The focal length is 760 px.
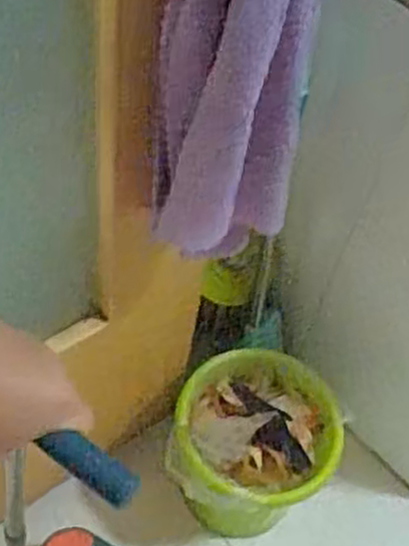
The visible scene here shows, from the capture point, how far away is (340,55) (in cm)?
84.0

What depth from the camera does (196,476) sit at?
1023 millimetres

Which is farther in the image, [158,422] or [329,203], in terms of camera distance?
[158,422]

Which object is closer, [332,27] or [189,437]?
[332,27]

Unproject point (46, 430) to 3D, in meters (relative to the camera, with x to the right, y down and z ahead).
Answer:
(-0.097, 0.096, 0.461)

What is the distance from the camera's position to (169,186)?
25.11 inches

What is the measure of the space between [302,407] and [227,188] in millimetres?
537

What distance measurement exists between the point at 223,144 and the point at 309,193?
1.533 ft

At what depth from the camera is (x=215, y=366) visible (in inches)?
43.74

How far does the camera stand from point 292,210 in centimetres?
107.2

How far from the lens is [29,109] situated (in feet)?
2.125

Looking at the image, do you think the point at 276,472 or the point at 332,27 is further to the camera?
the point at 276,472

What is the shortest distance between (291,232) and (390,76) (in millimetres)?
303

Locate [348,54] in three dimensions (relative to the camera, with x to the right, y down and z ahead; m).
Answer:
(0.156, -0.237, 0.839)

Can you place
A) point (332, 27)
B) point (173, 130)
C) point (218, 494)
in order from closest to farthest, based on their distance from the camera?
point (173, 130), point (332, 27), point (218, 494)

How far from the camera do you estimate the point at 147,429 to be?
48.87 inches

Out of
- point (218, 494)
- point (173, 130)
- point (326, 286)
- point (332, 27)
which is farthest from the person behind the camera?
point (326, 286)

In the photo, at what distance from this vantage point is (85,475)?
18.16 inches

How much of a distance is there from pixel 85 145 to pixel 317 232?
1.541 ft

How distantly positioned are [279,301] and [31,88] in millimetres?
652

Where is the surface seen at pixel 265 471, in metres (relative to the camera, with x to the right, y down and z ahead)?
(0.081, 0.267, 1.037)

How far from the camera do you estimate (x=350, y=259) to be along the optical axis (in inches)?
43.45

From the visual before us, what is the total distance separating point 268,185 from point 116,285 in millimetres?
228
